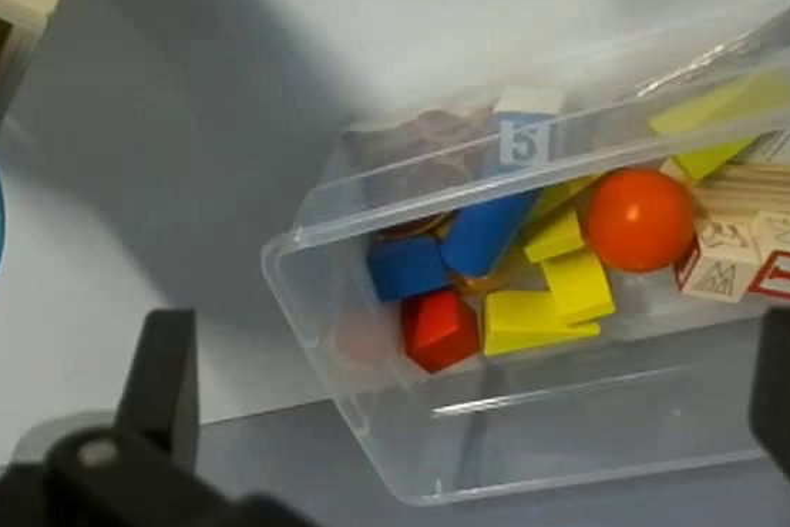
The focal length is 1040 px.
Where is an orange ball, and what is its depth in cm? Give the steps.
Position in the image: (641, 221)
Endpoints: (581, 220), (696, 220)
Apparent span = 696 − 581 = 115 px
True span ≈ 5.3 cm
Depth = focal length × true span / apparent span = 1040 × 5.3 / 115 = 47.9 cm
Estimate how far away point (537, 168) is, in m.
0.400
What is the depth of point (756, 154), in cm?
51.1
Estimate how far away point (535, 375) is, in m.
0.620
